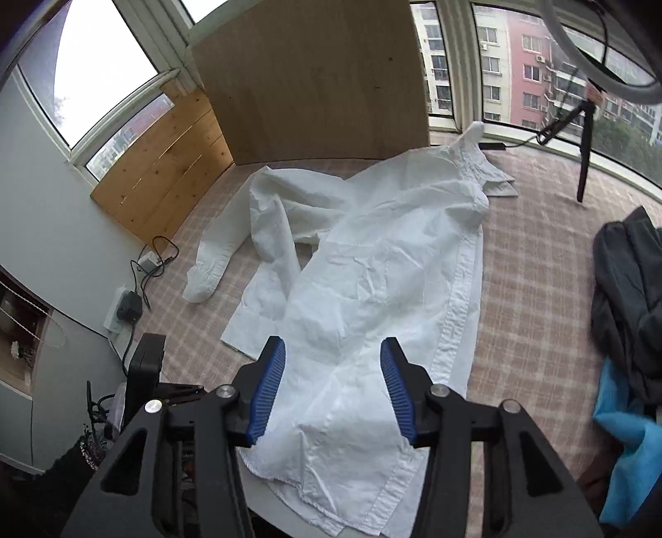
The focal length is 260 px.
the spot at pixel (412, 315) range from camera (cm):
26
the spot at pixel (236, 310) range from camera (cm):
34
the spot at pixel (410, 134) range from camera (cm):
36
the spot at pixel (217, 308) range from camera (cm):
36
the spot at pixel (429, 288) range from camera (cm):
27
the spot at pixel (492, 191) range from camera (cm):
31
